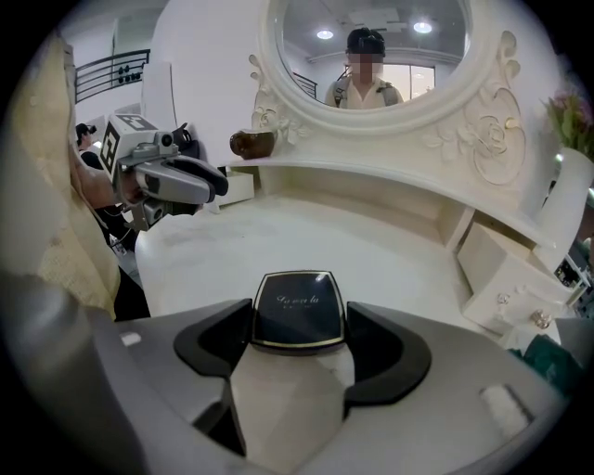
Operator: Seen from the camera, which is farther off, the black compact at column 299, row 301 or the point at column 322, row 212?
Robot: the point at column 322, row 212
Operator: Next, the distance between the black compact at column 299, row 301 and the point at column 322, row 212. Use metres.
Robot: approximately 0.188 m
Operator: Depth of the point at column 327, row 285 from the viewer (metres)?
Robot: approximately 0.114 m
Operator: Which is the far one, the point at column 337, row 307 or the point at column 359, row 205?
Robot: the point at column 359, row 205
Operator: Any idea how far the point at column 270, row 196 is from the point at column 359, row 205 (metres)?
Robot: approximately 0.216 m
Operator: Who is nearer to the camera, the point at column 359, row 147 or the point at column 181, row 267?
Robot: the point at column 181, row 267
